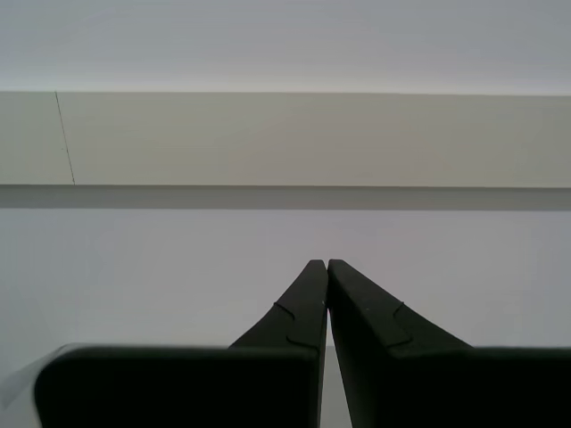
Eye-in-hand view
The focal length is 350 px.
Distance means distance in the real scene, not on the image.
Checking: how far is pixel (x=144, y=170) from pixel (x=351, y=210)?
11.3 inches
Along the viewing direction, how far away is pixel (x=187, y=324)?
22.3 inches from the camera.
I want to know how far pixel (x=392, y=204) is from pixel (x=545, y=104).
I'd say 8.7 inches.
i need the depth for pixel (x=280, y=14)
The camera is 16.0 inches from pixel (x=280, y=14).
